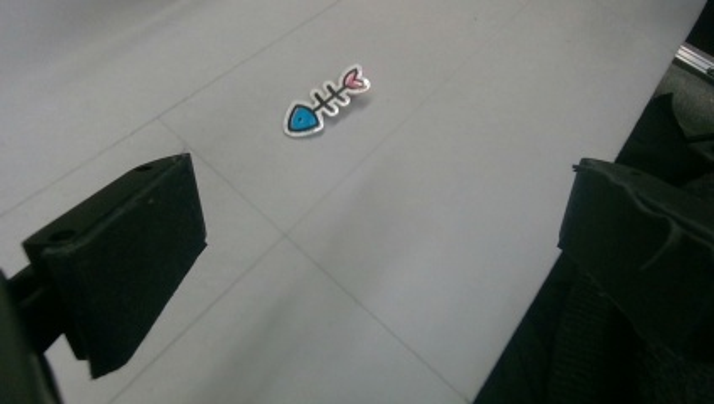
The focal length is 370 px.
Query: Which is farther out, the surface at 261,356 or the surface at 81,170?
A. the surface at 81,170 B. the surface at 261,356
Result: A. the surface at 81,170
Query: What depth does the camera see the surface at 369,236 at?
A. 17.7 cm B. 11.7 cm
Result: A. 17.7 cm
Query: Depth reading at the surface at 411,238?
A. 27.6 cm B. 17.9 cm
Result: B. 17.9 cm
